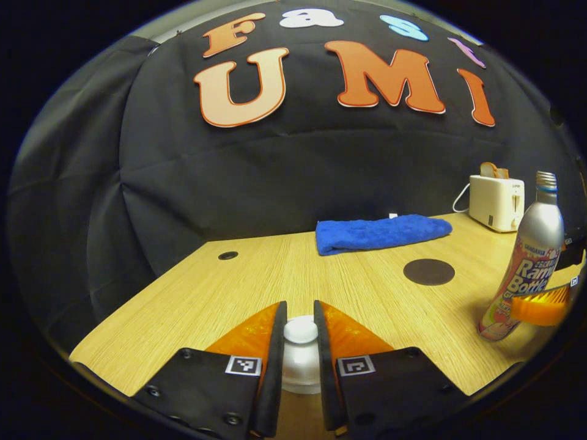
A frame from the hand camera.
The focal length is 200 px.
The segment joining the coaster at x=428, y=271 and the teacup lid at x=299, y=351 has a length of 29 cm.
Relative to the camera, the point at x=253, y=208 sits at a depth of 58 cm.
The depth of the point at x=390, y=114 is 43 cm.
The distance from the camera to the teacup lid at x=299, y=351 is 8 cm.
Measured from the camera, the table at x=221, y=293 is 31 cm away.
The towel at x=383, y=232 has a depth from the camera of 44 cm.
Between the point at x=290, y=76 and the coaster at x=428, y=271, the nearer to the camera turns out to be the coaster at x=428, y=271.
